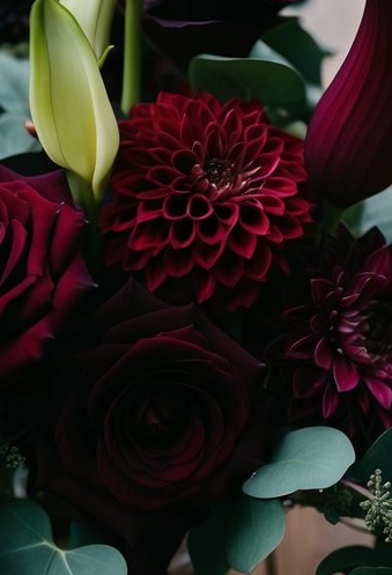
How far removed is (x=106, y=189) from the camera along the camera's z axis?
61 cm

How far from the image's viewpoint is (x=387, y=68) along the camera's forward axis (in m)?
0.58

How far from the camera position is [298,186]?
23.8 inches

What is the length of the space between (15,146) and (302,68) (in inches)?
6.2

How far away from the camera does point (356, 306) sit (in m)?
0.58

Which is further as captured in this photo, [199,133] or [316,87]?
[316,87]

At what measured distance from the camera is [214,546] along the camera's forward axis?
0.60 metres

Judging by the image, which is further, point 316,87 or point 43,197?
point 316,87

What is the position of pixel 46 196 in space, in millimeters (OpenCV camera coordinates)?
(-58, -36, 574)

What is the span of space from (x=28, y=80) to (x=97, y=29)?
0.40 feet

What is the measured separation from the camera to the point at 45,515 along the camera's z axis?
1.96ft

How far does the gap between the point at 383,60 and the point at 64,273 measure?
6.0 inches

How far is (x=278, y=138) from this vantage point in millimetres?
600

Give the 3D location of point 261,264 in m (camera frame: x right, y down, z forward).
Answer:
(0.03, -0.01, 0.57)

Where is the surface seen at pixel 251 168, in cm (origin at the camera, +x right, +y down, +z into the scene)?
(2, -5, 58)

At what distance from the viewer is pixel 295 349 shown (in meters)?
0.58

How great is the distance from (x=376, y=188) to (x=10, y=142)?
6.7 inches

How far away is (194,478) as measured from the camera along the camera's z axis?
1.84ft

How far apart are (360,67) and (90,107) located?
0.36 ft

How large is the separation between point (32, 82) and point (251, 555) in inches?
7.9
